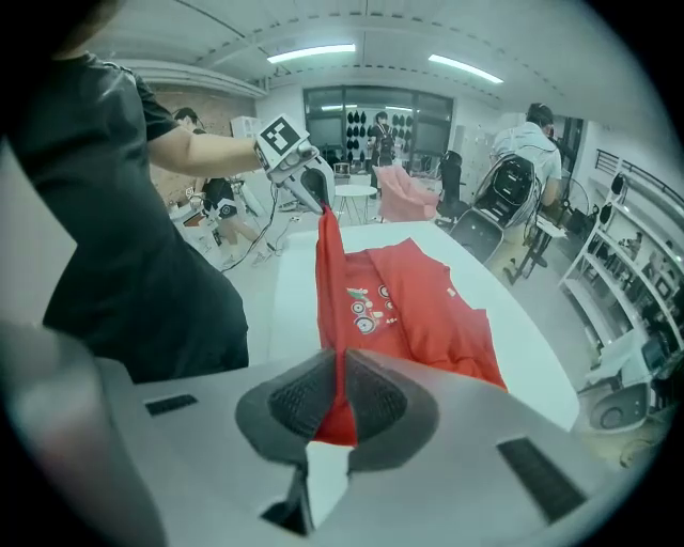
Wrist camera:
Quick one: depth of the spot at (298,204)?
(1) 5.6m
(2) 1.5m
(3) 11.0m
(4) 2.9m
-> (4)
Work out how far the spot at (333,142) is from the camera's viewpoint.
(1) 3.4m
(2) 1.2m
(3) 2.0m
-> (1)
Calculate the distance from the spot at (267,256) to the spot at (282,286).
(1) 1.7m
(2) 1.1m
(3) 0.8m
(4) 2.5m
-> (1)
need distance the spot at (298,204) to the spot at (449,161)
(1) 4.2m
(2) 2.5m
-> (2)
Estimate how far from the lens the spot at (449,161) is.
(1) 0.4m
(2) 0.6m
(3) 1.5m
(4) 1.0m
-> (3)
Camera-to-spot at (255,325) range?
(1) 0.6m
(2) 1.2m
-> (2)
